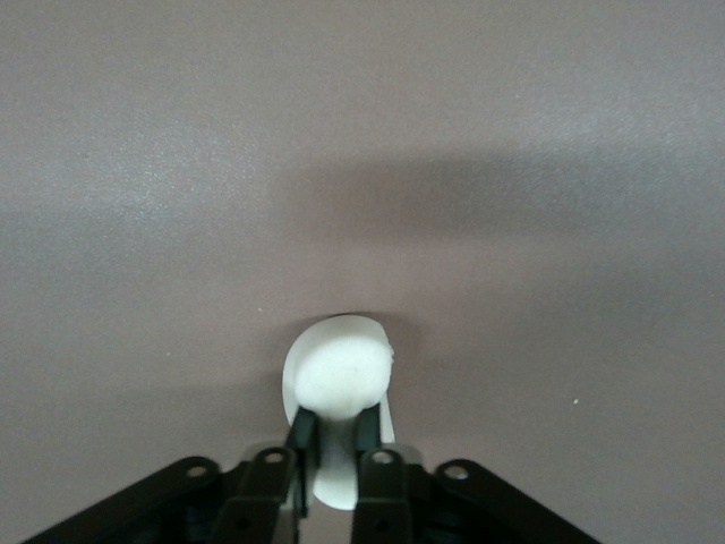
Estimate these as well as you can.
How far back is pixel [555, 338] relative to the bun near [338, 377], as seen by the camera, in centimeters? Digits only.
2.4
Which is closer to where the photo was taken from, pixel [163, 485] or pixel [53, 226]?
pixel [163, 485]
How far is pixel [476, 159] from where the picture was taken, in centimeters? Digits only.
15.7
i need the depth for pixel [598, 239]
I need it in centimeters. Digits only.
16.4
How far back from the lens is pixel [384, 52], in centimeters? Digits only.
14.9
